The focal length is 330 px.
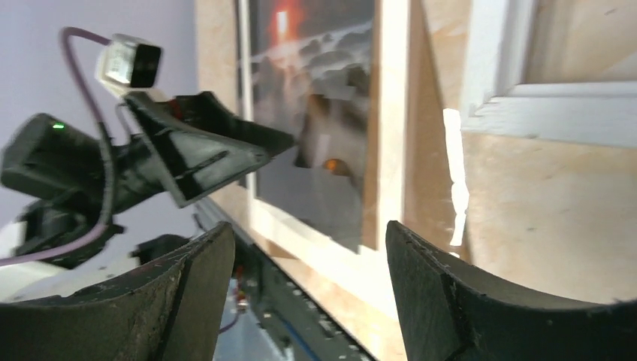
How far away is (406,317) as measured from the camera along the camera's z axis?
0.385 ft

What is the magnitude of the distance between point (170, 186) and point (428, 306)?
229 millimetres

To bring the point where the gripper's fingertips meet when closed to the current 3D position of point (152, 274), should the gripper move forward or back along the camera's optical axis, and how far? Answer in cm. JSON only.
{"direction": "back", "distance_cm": 6.3}

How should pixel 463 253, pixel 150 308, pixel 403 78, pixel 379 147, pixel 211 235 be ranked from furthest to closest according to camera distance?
1. pixel 379 147
2. pixel 403 78
3. pixel 463 253
4. pixel 211 235
5. pixel 150 308

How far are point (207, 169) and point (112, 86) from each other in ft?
0.385

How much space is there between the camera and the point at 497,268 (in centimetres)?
18.3

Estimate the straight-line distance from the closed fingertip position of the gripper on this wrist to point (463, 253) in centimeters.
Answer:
10.8

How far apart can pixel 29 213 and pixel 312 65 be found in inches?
13.25

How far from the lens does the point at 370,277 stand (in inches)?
10.77

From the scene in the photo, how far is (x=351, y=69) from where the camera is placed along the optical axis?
267mm

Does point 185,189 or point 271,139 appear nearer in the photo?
point 185,189

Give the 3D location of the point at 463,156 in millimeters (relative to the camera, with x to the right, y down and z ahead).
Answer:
(87, -16, 193)

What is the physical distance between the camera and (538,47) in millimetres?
154

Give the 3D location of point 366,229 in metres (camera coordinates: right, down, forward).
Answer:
(0.040, 0.039, 0.272)

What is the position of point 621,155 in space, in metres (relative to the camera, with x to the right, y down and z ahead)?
(0.126, -0.011, 0.133)

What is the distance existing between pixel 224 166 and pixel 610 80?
0.800 ft

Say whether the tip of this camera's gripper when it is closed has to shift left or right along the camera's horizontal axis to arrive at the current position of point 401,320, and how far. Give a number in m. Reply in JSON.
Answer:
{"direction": "right", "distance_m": 0.036}

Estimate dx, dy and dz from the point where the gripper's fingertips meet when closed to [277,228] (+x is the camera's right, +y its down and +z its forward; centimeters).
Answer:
(-4.9, 3.8, 27.1)

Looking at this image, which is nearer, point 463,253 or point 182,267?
point 182,267

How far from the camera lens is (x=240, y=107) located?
0.491 meters

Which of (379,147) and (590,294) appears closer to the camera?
(590,294)

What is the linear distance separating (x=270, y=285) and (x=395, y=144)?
0.307 metres

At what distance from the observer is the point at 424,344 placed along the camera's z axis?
3.87 inches

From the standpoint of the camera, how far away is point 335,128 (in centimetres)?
29.4

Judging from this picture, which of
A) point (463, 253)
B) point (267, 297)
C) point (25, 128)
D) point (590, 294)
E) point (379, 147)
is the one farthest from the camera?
point (267, 297)

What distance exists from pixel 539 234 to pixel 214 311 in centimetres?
15.8

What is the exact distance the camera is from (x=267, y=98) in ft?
1.343
